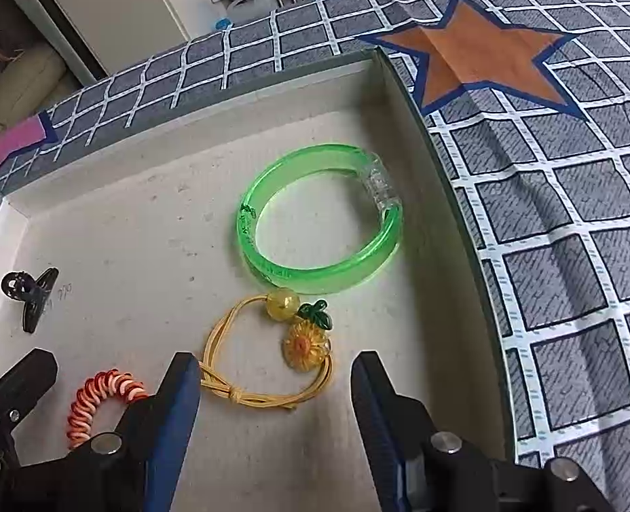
the point at column 70, row 262 camera distance (inches): 8.9
the point at column 451, row 419/the point at column 375, row 43 closer to camera: point at column 451, row 419
farthest of the point at column 303, row 10 and the point at column 282, row 132: point at column 303, row 10
farther one between the point at column 197, row 273 and the point at column 398, row 303: point at column 197, row 273
